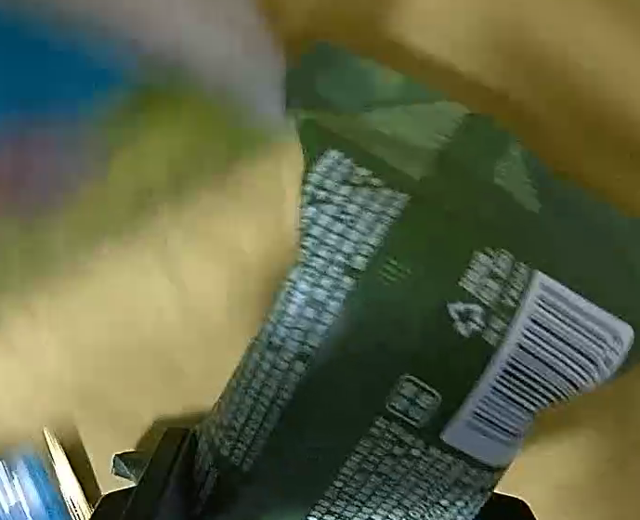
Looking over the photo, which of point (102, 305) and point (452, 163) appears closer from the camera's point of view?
point (452, 163)

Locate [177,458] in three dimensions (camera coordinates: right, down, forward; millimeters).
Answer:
(-26, 36, 100)

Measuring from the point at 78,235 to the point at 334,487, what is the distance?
82 mm

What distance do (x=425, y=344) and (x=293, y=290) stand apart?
0.02 metres

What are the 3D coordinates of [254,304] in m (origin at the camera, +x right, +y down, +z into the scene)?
(-0.014, 0.009, 0.119)

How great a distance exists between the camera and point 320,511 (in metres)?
0.09

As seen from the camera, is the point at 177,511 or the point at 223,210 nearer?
the point at 177,511

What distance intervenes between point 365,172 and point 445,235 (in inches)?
0.62

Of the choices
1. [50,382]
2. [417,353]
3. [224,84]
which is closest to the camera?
[417,353]

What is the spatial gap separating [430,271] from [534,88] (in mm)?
45

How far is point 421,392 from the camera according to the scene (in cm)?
8.7

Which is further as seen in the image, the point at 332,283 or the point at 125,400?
the point at 125,400

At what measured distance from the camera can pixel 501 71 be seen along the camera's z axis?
10.2 centimetres

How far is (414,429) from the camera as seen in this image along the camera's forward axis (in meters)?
0.09

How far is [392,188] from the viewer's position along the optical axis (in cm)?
8.7

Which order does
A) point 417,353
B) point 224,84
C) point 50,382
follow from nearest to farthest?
1. point 417,353
2. point 224,84
3. point 50,382

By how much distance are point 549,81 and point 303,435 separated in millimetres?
79

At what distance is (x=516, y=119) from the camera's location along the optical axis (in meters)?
0.10

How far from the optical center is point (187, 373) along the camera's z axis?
124 millimetres

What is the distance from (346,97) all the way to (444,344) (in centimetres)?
4.7

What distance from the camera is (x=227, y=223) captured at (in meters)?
0.12

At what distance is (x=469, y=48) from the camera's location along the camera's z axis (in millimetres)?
103

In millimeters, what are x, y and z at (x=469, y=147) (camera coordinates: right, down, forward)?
(25, -19, 93)
